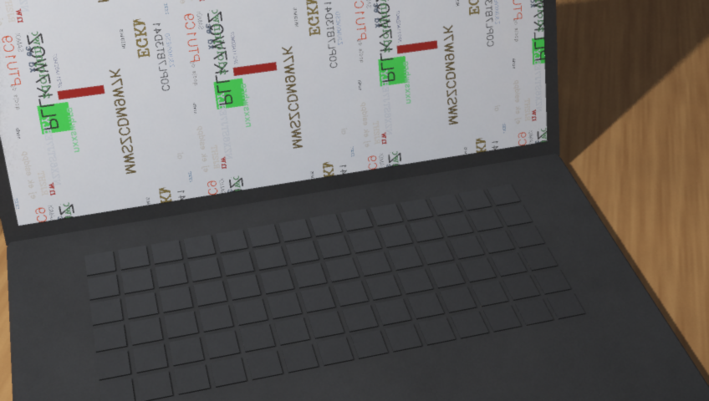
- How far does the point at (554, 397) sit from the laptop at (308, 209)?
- around 191 mm
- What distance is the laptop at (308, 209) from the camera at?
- around 635 mm
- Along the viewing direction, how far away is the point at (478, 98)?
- around 655 mm
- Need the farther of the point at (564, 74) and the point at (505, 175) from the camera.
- the point at (564, 74)
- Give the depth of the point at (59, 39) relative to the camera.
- around 581 mm
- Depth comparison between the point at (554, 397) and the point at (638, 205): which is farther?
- the point at (638, 205)
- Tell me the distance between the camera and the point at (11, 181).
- around 597 mm
